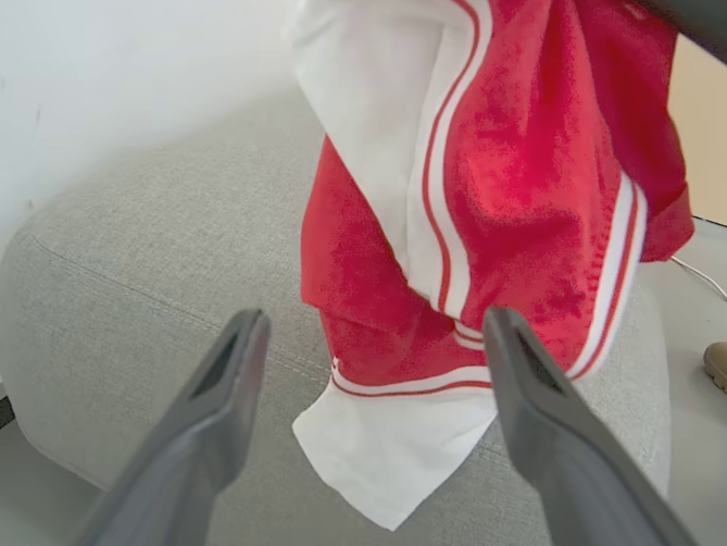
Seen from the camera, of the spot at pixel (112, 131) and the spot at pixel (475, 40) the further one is the spot at pixel (112, 131).
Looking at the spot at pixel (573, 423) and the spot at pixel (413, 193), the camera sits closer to the spot at pixel (573, 423).
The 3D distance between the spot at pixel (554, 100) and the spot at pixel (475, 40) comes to 31 mm.
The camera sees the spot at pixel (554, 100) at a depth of 165 mm.
